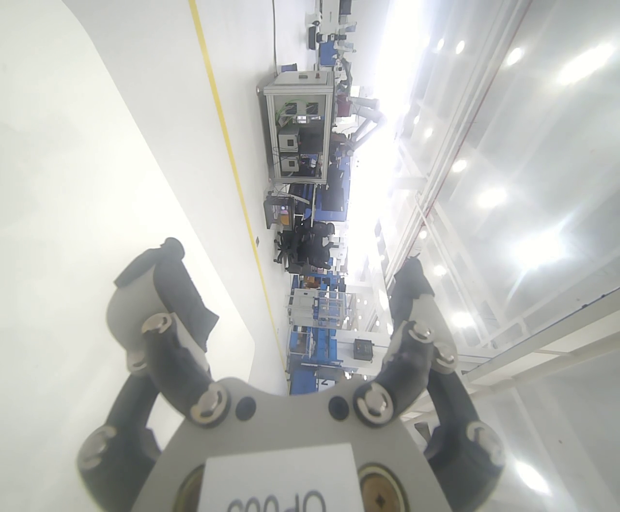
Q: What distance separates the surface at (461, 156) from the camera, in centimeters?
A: 535.4 cm from the camera.
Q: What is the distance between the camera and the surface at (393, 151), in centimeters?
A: Approximately 625.1 cm.
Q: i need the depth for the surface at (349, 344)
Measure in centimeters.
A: It's about 623.6 cm away.
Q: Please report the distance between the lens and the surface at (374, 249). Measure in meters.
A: Looks like 7.021 m.
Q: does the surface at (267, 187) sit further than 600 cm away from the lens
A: No
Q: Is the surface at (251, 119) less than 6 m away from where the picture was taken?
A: Yes
